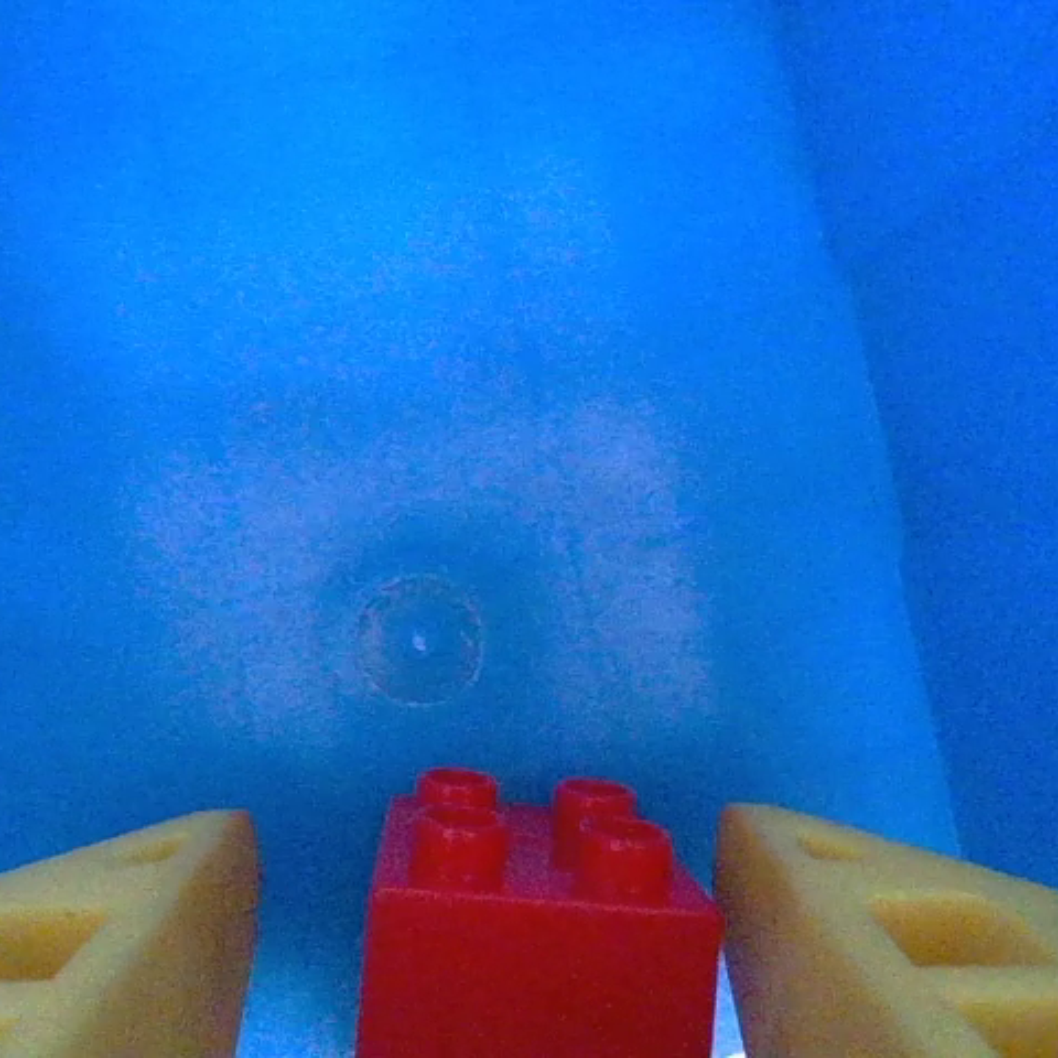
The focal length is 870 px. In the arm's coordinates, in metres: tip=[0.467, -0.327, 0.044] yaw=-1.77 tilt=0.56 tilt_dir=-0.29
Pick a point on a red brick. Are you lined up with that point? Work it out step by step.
Red brick: at (538, 940)
Where the gripper would land: (483, 855)
Offset right in the image ≈ 0.004 m
Offset up in the image ≈ -0.002 m
Image right, in the arm's axes = (cos(yaw), sin(yaw)) = (cos(-1.77), sin(-1.77)) = (-0.198, -0.980)
Image up, in the arm's axes = (-sin(yaw), cos(yaw)) = (0.980, -0.198)
Move = offset right * image right + offset up * image up = 0.004 * (-0.198, -0.980) + (-0.002) * (0.980, -0.198) = (-0.003, -0.004) m
Target = tip + move = (0.467, -0.327) + (-0.003, -0.004) = (0.464, -0.331) m
Distance to move = sqrt((-0.003)^2 + (-0.004)^2) = 0.005 m
Lined up (within 0.02 m)? 0.005 < 0.02, so yes
